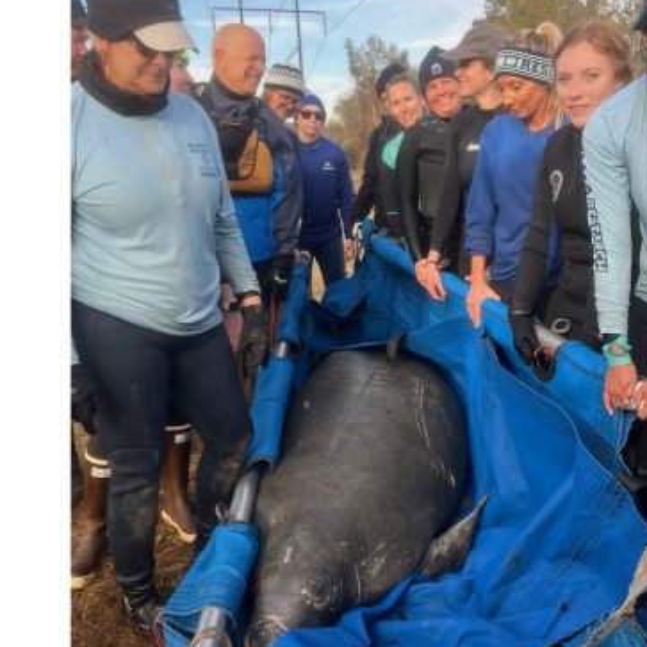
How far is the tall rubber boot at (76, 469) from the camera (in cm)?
210.4
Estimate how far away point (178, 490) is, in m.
2.02
